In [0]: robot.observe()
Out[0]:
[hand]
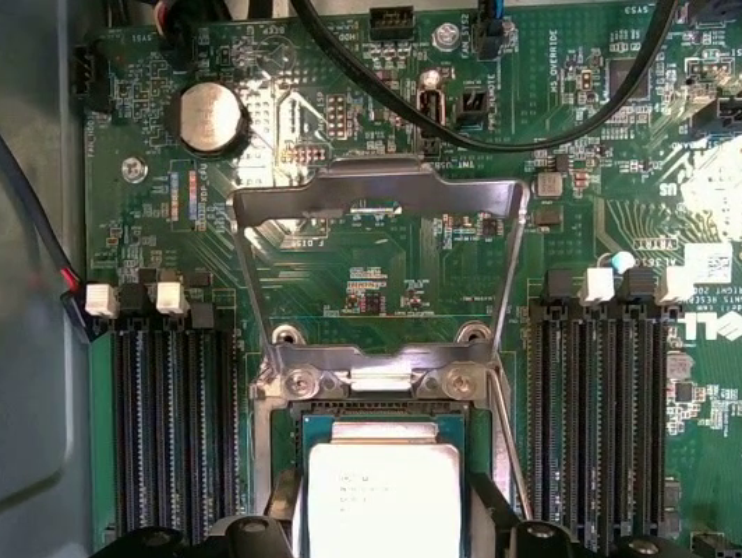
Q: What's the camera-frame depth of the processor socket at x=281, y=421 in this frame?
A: 16.6 cm
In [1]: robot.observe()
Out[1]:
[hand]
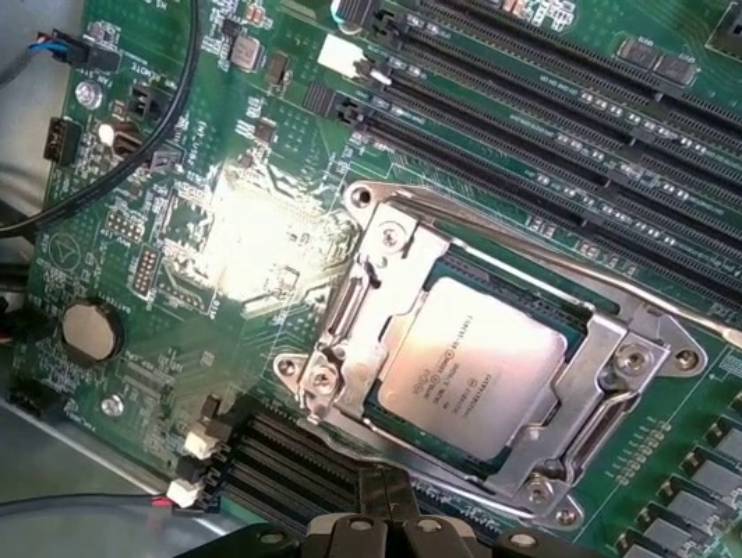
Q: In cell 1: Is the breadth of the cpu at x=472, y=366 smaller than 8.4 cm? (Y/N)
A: Y
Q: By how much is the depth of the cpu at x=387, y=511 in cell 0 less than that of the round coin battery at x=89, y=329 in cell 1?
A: 3.5 cm
